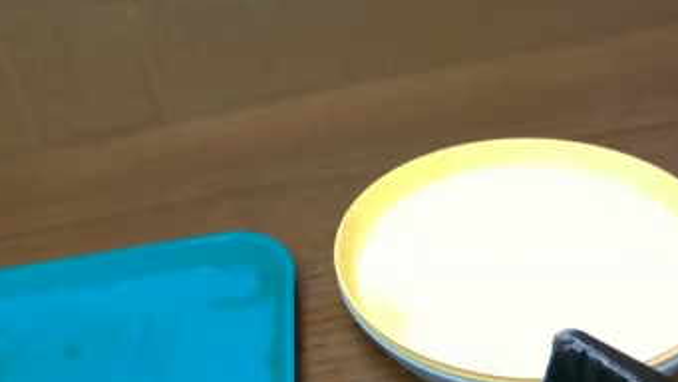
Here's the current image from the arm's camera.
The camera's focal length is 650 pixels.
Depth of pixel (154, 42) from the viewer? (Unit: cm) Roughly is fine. 59
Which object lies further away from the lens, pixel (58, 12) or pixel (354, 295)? pixel (58, 12)
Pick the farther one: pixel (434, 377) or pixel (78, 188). pixel (78, 188)
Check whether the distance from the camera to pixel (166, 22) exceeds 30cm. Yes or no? yes
